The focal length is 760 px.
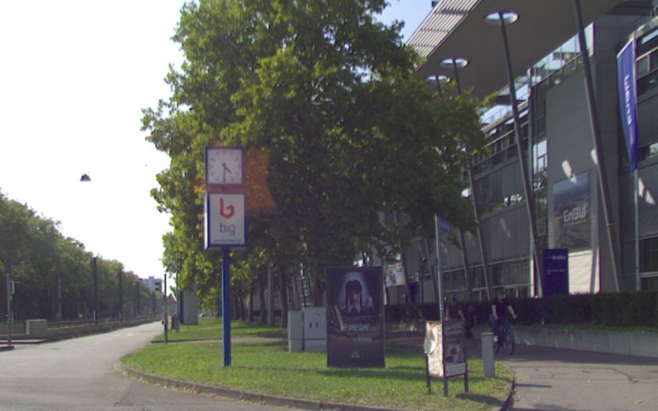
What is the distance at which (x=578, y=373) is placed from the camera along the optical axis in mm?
16663

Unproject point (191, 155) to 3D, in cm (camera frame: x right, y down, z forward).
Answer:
(-529, -185, 2931)

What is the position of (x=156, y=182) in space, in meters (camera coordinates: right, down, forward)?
(-6.93, -0.89, 30.46)

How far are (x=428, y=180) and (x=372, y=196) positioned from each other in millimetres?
2074

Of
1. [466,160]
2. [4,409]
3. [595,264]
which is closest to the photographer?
[4,409]

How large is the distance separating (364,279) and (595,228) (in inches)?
1280

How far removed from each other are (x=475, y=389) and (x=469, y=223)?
1927 cm

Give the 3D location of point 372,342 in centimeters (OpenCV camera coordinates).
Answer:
(105, 318, 1803)

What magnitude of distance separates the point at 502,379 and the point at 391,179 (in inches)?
530

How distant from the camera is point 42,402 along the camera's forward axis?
1245 centimetres

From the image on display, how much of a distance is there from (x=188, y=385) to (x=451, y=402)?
5930 millimetres

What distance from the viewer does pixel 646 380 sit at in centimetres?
1507

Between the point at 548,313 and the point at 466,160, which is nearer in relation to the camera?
the point at 548,313

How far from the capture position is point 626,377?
623 inches

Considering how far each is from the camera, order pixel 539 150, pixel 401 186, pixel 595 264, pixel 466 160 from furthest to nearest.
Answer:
pixel 539 150
pixel 595 264
pixel 466 160
pixel 401 186

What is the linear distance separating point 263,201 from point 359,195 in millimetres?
3589

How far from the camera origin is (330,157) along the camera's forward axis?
28.5 metres

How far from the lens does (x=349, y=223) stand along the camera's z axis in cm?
2833

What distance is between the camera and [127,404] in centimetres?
1249

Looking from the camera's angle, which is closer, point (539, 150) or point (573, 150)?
point (573, 150)

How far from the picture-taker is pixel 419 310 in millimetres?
42432

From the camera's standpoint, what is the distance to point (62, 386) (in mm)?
15492

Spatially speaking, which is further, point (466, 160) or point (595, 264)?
point (595, 264)
